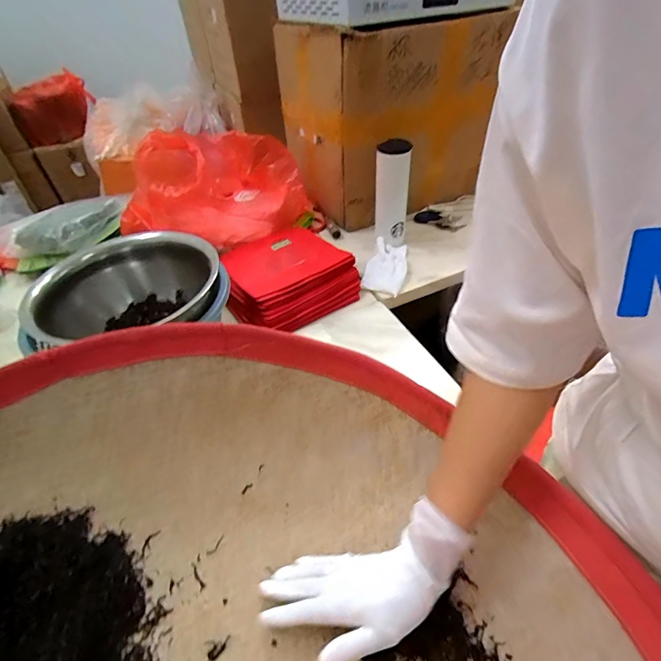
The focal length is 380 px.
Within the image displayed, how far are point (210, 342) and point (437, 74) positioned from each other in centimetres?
72.7

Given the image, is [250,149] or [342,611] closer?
[342,611]

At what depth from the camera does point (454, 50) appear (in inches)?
30.81

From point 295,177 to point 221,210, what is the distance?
0.747 feet

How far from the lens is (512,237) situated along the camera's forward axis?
0.881ft

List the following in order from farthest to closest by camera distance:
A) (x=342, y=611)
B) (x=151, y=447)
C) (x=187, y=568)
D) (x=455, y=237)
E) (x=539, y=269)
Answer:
(x=455, y=237), (x=151, y=447), (x=187, y=568), (x=342, y=611), (x=539, y=269)

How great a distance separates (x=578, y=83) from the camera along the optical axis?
18.2 centimetres

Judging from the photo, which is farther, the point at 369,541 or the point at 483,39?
the point at 483,39

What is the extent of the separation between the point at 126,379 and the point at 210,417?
0.385 ft

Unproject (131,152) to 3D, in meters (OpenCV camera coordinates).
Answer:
(-0.590, -0.526, 1.129)

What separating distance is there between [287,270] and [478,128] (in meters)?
0.583

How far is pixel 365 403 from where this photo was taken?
50.4 centimetres

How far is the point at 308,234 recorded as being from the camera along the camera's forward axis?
92.3 cm

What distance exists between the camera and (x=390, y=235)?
0.874m

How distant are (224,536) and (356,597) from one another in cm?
17.7

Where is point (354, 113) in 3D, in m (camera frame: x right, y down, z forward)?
(0.048, -0.435, 0.766)

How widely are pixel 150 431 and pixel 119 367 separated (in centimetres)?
9.1

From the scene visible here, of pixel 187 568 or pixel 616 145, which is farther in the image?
pixel 187 568

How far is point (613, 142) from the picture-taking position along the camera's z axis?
7.20 inches

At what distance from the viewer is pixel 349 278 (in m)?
0.764

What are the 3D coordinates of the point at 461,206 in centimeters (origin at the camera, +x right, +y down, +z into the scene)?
(34.9, -33.1, 101.8)

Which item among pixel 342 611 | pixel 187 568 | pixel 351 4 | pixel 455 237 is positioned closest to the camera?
pixel 342 611

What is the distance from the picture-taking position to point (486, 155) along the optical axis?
26.2 cm
